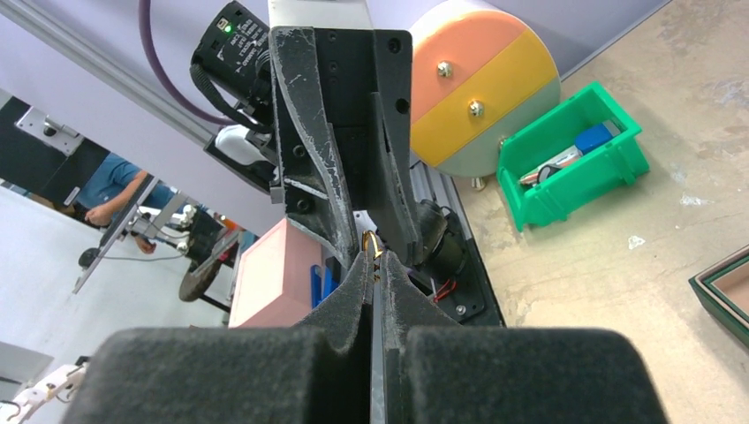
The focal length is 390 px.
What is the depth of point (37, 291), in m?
2.181
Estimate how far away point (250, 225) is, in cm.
103.5
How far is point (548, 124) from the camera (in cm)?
52.7
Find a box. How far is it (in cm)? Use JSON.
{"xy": [719, 284], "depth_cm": 31.4}
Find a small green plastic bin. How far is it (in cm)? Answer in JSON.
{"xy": [609, 168], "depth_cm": 45.1}
